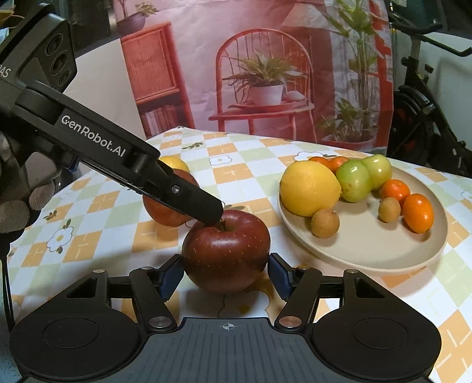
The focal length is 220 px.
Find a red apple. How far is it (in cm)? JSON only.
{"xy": [225, 255], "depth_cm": 11.9}
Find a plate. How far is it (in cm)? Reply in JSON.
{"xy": [366, 244], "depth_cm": 17.4}
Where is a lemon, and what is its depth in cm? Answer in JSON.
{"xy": [310, 188], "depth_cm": 19.1}
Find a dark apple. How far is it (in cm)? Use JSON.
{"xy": [162, 214], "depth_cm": 22.3}
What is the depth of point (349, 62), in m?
0.725
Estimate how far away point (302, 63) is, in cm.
73.8
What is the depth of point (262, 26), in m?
0.640
